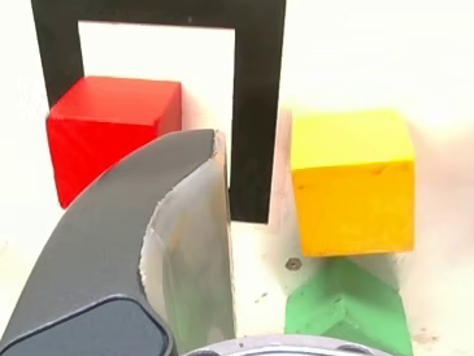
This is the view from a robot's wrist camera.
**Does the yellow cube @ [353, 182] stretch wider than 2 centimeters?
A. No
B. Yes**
B.

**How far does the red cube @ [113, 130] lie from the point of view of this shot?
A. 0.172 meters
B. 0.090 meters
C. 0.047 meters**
A.

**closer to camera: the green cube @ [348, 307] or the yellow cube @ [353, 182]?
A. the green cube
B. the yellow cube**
B.

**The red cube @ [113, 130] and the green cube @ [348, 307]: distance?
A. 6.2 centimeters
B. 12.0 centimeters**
B.

